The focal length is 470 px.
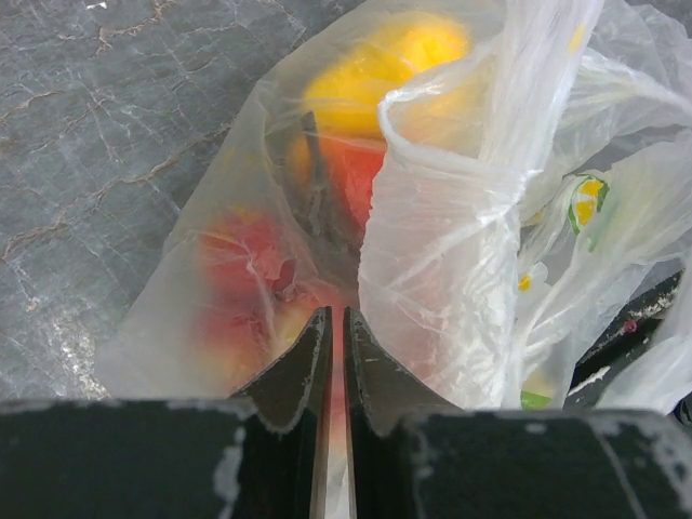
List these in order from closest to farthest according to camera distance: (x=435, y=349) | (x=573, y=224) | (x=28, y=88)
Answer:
(x=435, y=349), (x=28, y=88), (x=573, y=224)

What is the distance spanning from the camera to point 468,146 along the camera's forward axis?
0.569 ft

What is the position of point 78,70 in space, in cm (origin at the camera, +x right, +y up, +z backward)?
(-13.1, 9.3, -22.8)

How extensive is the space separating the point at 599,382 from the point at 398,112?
0.927ft

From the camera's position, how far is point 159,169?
240 millimetres

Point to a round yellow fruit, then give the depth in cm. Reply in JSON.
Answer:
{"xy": [385, 65], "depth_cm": 23.9}

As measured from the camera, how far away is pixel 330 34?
0.843 ft

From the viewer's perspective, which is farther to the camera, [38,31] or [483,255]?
[38,31]

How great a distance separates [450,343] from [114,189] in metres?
0.179

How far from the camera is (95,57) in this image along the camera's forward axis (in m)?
0.230

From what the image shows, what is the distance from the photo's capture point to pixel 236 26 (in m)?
0.255

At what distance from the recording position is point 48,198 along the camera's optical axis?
223 millimetres

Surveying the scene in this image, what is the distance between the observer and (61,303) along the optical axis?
8.82 inches

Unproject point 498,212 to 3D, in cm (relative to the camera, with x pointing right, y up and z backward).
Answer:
(5.5, 1.7, -17.0)

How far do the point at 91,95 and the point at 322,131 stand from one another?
0.116 metres

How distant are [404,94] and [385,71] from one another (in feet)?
0.275

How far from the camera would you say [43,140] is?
0.729 feet

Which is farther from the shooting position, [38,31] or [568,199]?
[568,199]
